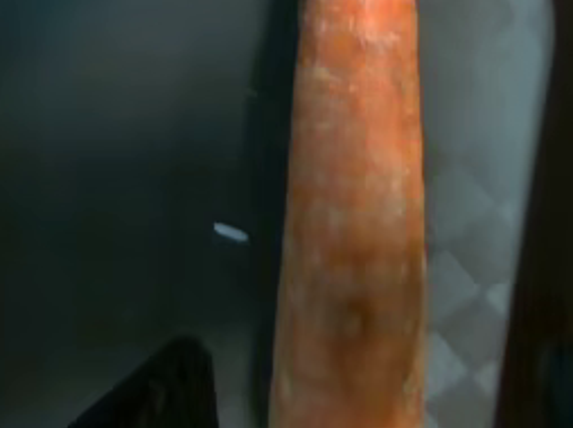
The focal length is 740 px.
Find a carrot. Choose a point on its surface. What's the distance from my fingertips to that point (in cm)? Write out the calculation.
Where the fingertips would meet: at (363, 373), depth ≈ 9.5 cm
Carrot: at (348, 381), depth ≈ 11.8 cm
Ahead = object depth - fingertip depth = 11.8 - 9.5 = 2.3 cm
Right of the fingertips ≈ -0.3 cm
Down from the fingertips ≈ 0.9 cm
Distance = √(ahead² + right² + down²) = √(2.3² + (-0.3)² + 0.9²) = 2.5 cm
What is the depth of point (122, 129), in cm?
14.0
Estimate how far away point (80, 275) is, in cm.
14.8
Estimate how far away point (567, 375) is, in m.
0.081
